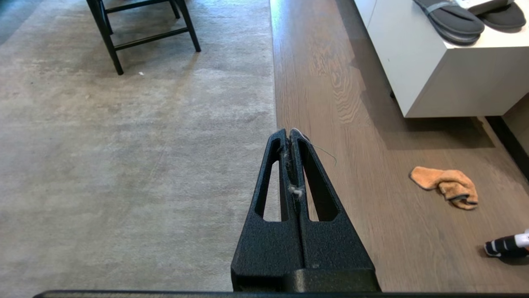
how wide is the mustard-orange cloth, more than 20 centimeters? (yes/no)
no

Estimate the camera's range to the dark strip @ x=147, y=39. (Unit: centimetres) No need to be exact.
125 centimeters

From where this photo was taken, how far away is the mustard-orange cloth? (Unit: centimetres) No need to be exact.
90 centimeters

